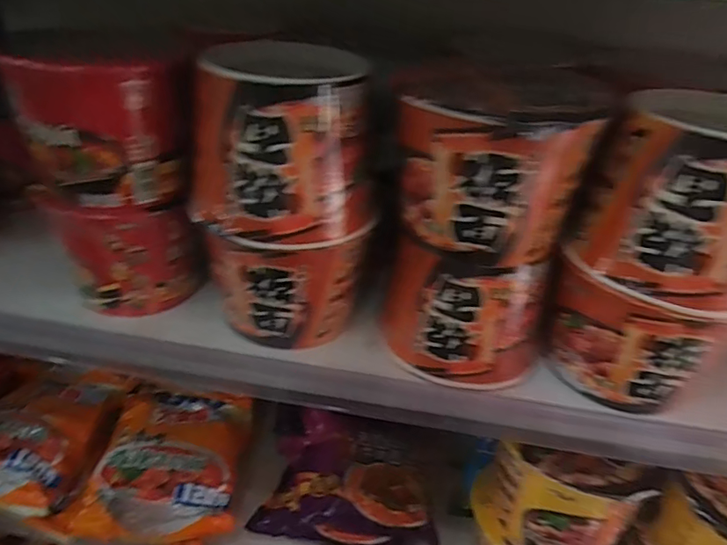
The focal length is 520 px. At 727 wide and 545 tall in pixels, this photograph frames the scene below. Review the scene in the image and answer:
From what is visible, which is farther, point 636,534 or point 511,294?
point 636,534

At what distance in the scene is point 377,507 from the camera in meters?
0.562

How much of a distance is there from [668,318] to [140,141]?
1.253 ft

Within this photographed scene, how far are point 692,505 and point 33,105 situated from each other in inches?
22.52

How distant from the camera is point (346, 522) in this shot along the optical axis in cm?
56.7

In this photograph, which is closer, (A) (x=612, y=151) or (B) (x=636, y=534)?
(A) (x=612, y=151)

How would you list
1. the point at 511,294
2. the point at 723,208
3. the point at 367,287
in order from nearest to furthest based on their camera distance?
the point at 723,208 < the point at 511,294 < the point at 367,287

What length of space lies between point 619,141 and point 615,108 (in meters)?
0.021

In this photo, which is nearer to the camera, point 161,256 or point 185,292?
point 161,256

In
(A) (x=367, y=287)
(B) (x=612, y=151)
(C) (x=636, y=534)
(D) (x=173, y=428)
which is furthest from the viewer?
(D) (x=173, y=428)

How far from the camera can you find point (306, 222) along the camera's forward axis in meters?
0.348

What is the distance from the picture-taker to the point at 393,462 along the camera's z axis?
0.613 m

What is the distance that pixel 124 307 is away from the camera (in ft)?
1.443

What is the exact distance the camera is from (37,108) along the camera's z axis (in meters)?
0.329

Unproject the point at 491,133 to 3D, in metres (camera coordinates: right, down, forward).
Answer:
(0.071, -0.077, 0.287)

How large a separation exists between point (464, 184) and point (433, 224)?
4.2 cm

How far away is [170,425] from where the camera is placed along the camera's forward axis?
0.610m

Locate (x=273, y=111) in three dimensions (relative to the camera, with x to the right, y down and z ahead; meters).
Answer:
(-0.054, -0.097, 0.313)

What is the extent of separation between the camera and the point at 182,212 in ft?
1.328

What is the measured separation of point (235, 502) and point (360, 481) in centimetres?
15.5

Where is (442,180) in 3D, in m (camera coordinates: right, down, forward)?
(0.049, -0.057, 0.325)

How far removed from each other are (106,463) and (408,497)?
0.337m

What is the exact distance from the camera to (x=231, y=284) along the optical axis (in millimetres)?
401
